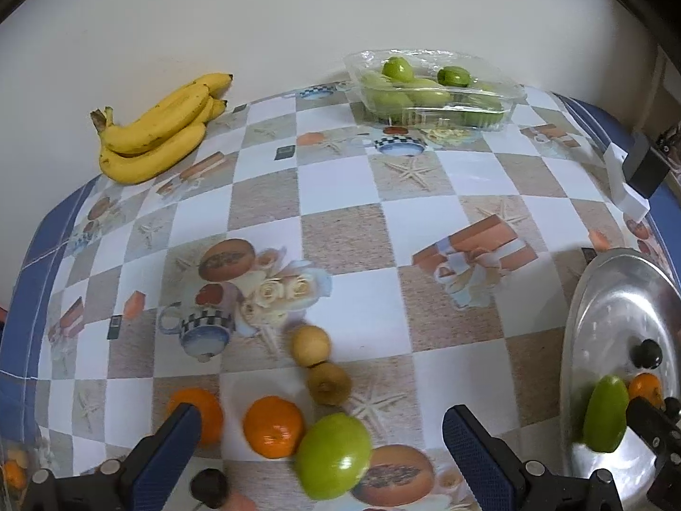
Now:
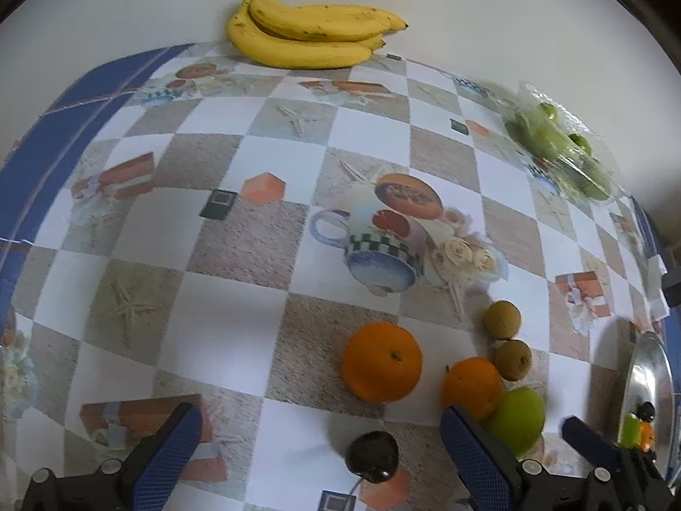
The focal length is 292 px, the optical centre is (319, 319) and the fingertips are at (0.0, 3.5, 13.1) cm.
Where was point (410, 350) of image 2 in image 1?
[204, 407]
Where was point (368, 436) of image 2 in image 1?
[199, 473]
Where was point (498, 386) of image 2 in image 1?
[296, 418]
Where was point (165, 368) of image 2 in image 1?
[108, 442]
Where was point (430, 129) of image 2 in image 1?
[251, 176]
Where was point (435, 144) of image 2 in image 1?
[253, 190]
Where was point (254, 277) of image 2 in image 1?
[136, 373]
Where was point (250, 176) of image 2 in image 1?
[127, 298]
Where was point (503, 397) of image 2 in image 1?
[310, 428]
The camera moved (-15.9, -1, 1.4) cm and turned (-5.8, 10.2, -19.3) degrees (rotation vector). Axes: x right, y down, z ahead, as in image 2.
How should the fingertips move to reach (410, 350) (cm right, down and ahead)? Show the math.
Same point in image 1: (204, 407)
Lens distortion: too large to triangulate
Depth ≈ 13.4 cm
Right of the camera = (x - centre x) · depth / focal length = (410 - 319) · 13.4 / 292 = 4.2 cm
Down from the camera = (y - centre y) · depth / focal length = (350 - 319) · 13.4 / 292 = 1.4 cm
Offset = (right, down, depth) - fingertips = (4.2, 1.4, 13.4) - (0.0, 3.5, 13.1) = (4.2, -2.1, 0.3) cm
Between the fingers? no
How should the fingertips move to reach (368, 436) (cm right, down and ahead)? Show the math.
Same point in image 1: (199, 473)
Lens distortion: too large to triangulate
Depth ≈ 13.7 cm
Right of the camera ≈ 2.5 cm
Down from the camera ≈ 5.8 cm
Offset = (right, down, depth) - fingertips = (2.5, 5.8, 13.7) - (0.0, 3.5, 13.1) = (2.5, 2.3, 0.6) cm
Between the fingers? no
